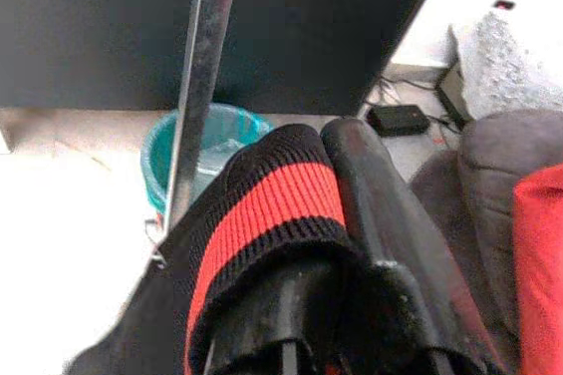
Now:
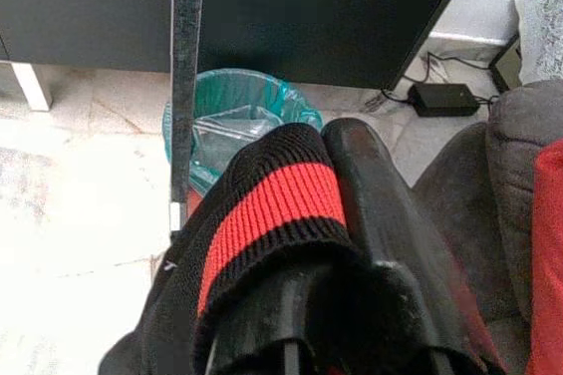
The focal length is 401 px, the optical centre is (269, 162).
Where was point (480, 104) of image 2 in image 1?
[431, 122]
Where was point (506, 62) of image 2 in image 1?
[449, 82]
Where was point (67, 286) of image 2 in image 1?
[42, 343]
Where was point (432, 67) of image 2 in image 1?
[385, 89]
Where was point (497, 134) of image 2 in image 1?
[469, 162]
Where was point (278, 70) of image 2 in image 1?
[247, 103]
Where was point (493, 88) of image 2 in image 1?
[441, 107]
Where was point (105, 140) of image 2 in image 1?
[71, 181]
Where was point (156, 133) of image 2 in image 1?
[125, 170]
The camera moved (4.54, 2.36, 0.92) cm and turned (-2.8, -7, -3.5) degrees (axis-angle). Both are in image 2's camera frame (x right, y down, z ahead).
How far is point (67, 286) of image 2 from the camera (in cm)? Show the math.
Same point in image 1: (42, 343)
Lens distortion: small
Without the rotation = (42, 343) rotated by (2.8, 7, 3.5) degrees = (97, 299)
Parallax in x = 97 - 67 = 30 px
Pixels from centre = 97 - 269 = -172 px
Depth = (focal length * move right - pixels from centre * move ahead) / parallax = (401 * 4.54 - (-172) * 0.92) / 30 = (1820.54 - (-158.24)) / 30 = 1978.78 / 30 = 66.0 cm
